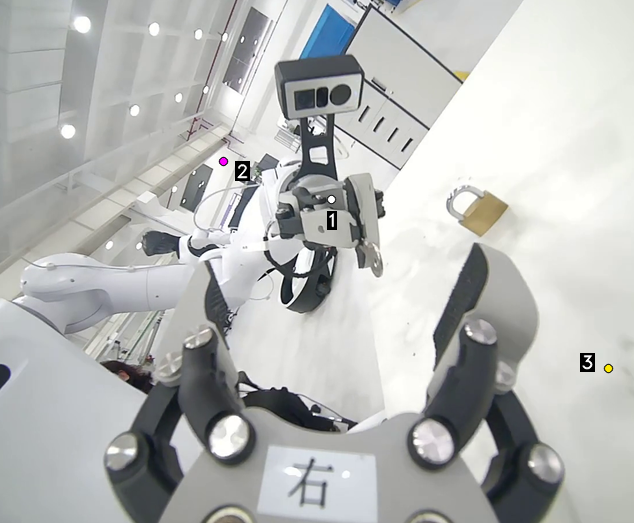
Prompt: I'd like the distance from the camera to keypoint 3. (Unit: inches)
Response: 6.2

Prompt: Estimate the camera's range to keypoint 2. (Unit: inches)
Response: 227.4

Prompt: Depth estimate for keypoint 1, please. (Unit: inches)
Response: 7.9

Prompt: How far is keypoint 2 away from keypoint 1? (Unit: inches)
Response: 247.2

